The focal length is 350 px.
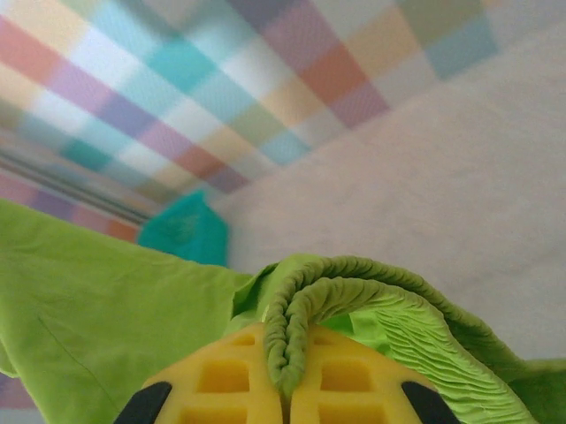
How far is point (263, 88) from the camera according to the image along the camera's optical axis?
23.36 inches

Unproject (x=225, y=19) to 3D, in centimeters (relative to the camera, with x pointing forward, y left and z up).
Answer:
(49.2, 7.6, 27.6)

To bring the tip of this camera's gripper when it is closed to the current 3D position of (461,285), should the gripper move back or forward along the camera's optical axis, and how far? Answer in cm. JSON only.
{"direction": "forward", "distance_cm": 33.0}

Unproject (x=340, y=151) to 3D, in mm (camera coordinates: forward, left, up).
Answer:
(662, -116, 118)

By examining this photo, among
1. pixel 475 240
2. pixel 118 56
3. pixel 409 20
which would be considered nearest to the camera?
pixel 475 240

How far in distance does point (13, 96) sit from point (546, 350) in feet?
2.844

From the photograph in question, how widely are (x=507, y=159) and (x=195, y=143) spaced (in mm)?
544

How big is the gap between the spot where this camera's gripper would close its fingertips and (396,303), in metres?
0.039

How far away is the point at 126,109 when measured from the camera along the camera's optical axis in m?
0.640

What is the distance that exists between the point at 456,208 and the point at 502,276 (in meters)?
0.107

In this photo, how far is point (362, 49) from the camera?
0.525 meters

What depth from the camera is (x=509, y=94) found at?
1.580ft

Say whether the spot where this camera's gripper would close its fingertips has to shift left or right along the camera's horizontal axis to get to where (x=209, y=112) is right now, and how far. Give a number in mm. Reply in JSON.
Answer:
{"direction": "left", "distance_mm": 130}

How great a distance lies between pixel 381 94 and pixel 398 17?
0.134 m

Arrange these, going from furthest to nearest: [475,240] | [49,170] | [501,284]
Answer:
[49,170] → [475,240] → [501,284]

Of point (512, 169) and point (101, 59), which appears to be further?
point (101, 59)

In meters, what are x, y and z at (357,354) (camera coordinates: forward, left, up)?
(0.072, -0.016, -0.029)

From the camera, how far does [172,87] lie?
0.594 meters

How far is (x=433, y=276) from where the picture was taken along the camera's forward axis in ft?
1.476

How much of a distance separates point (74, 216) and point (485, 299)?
0.853 meters

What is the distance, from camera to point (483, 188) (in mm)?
454

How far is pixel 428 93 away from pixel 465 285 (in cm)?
33.1

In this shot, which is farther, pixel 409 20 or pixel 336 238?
pixel 336 238

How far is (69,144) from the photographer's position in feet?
2.371

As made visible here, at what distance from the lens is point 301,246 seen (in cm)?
62.9

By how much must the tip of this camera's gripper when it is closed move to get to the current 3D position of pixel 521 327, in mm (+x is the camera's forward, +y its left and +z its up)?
(274, -257, -87)

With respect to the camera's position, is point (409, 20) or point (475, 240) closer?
point (475, 240)
